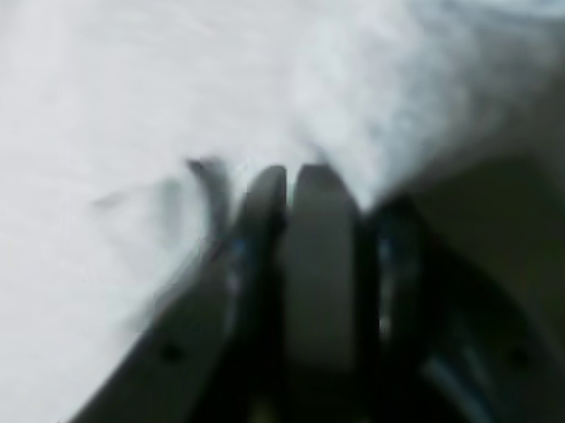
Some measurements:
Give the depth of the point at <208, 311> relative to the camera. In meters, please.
Estimated at 0.089 m.
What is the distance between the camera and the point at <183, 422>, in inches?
Somewhere near 2.9 in.
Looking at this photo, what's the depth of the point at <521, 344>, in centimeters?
Somewhere near 8.2 cm.
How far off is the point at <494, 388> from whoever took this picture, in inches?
2.9 in.
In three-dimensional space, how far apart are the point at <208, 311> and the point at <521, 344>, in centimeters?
It's about 3.4 cm.
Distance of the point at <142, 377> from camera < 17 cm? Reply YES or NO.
YES.
